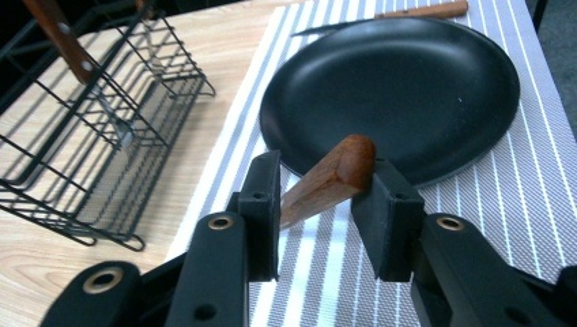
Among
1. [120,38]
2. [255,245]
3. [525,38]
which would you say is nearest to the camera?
[255,245]

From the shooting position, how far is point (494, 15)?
304mm

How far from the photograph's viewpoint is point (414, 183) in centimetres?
19.9

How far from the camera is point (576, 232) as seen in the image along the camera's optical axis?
178 millimetres

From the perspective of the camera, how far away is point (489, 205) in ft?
0.660

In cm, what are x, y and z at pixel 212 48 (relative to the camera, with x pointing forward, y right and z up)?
(44.7, -11.3, 17.6)

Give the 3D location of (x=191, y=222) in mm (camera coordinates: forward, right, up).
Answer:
(269, -88, -53)

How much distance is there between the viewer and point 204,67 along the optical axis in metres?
0.422

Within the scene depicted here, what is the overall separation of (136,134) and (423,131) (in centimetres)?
33.0

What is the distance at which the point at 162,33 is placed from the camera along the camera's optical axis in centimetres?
54.2

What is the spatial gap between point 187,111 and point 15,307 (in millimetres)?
244

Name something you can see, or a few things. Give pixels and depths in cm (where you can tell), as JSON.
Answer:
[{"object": "black wire rack", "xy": [83, 156]}, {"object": "matte black plate", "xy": [400, 82], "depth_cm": 27.8}, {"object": "placemat", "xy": [478, 225]}]

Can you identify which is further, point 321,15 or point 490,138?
point 321,15

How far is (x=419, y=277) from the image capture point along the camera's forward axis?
74 mm

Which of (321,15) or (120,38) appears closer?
(120,38)

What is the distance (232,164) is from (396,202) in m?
0.237

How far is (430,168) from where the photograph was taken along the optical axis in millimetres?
209

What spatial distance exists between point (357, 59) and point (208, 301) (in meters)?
0.308
